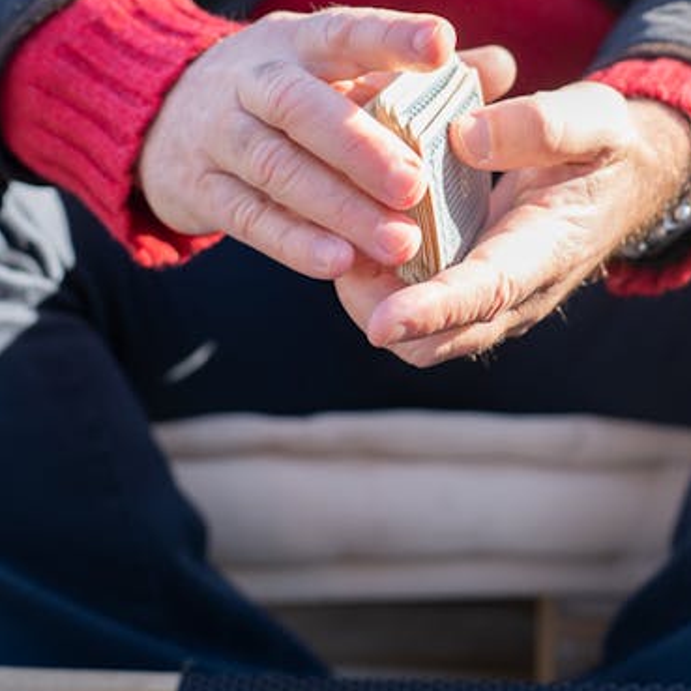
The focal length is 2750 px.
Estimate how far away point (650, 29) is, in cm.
161.6
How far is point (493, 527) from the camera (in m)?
1.876
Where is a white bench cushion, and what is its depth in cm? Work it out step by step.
Location: (431, 500)
Opposite edges: (188, 493), (678, 504)
Apparent span = √((678 - 188)² + (504 - 493)²) = 490 px
Actual span ≈ 33.3 cm
Depth = focal length · actual span / apparent span = 2750 · 33.3 / 490 = 186.9 cm
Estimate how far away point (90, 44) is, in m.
1.540
